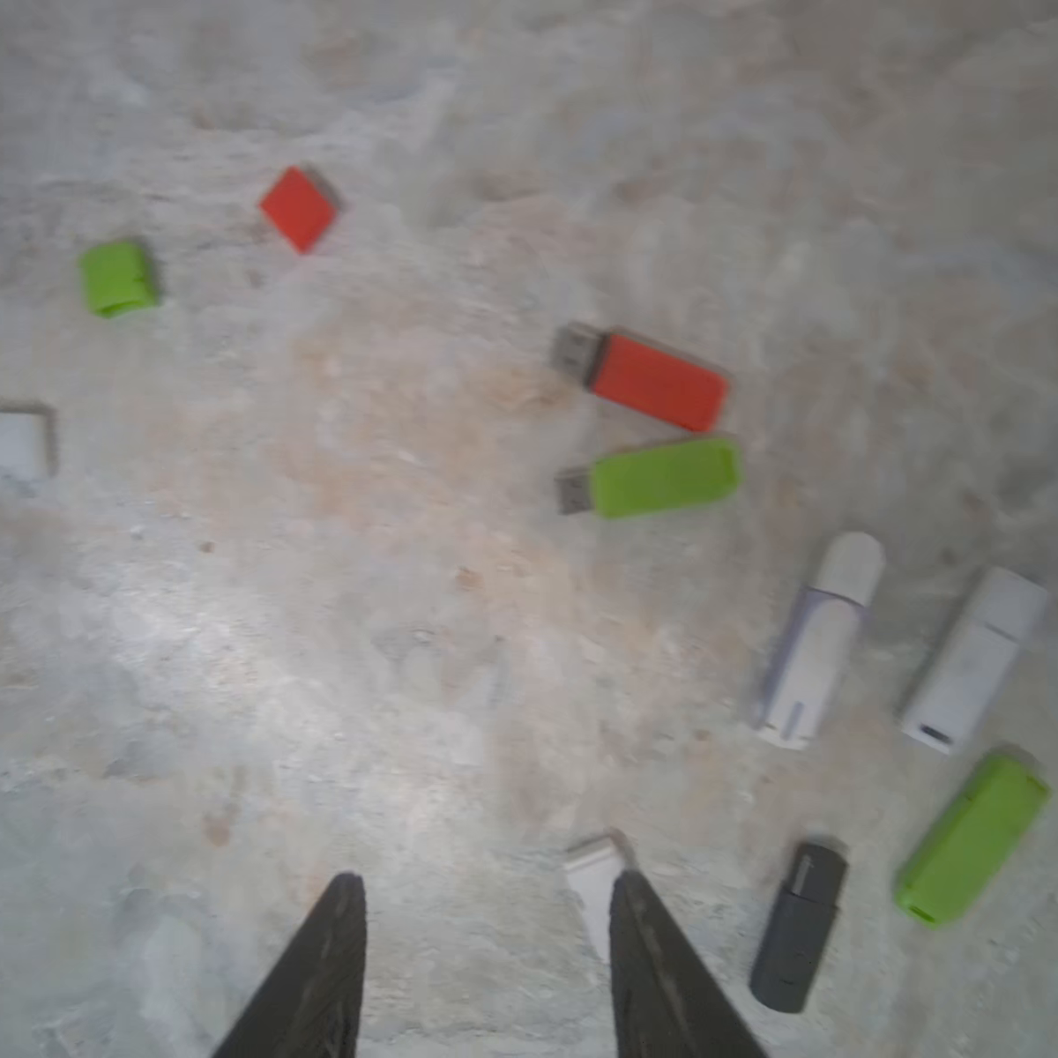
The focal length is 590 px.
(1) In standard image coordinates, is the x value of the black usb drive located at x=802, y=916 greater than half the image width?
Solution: Yes.
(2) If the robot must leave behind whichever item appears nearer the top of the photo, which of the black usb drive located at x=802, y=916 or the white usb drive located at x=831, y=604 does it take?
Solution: The black usb drive.
